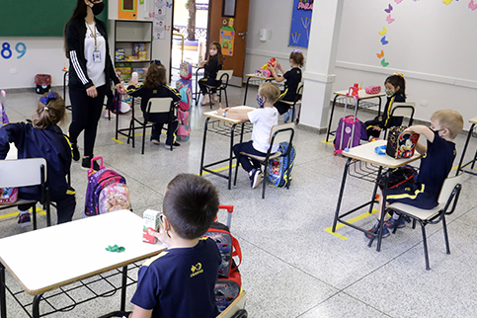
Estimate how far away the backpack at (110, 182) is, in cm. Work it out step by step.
Edge pixels: (100, 156), (100, 214)
True span ≈ 35.7 cm
Span in the image = 214 − 156 = 58 px
Focal length ≈ 460 px
Depth = focal length × true span / span in the image = 460 × 35.7 / 58 = 283.1 cm
